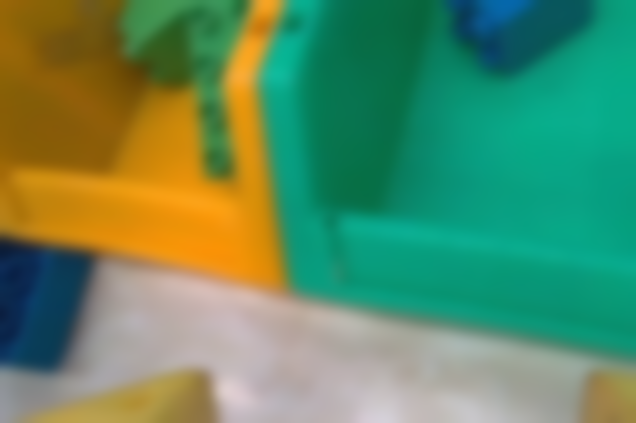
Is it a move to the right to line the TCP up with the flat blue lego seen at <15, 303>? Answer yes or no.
no
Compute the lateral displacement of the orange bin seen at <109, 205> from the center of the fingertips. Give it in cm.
9.1 to the left
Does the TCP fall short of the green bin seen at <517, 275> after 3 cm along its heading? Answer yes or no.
yes
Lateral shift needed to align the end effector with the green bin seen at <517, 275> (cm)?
2.9 to the right
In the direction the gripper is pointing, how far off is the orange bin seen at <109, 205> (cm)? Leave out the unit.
9.6
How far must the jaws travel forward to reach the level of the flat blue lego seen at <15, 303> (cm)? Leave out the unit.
10.4
